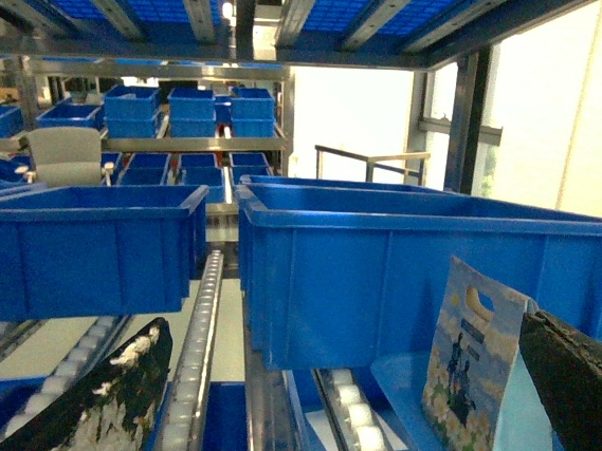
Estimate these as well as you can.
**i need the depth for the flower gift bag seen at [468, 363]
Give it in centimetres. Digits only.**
32.8

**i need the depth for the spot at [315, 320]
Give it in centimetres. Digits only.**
43.6

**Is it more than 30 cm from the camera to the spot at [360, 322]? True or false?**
True.

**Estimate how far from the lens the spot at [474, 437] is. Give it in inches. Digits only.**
12.1

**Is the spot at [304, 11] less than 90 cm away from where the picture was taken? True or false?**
True.

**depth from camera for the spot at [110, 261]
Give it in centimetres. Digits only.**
63.9

